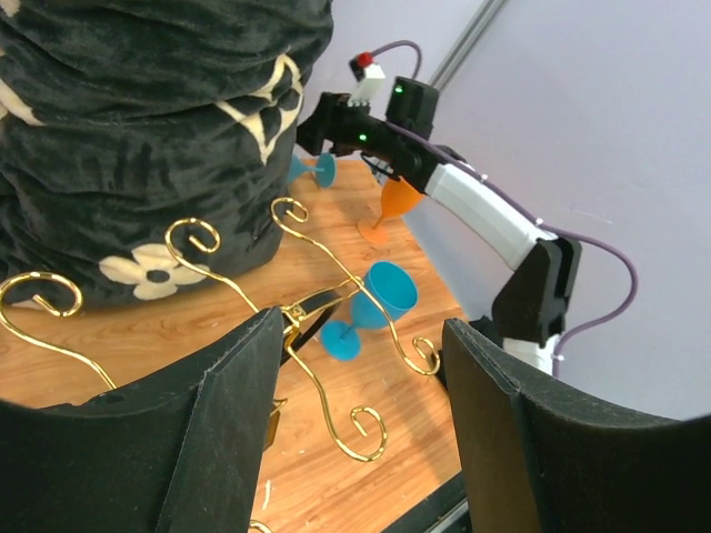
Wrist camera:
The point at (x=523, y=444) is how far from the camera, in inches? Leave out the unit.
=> 2.9
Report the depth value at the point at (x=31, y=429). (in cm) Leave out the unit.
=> 4.3
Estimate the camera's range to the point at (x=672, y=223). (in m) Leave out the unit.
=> 0.685
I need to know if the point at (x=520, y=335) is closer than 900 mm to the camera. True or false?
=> True
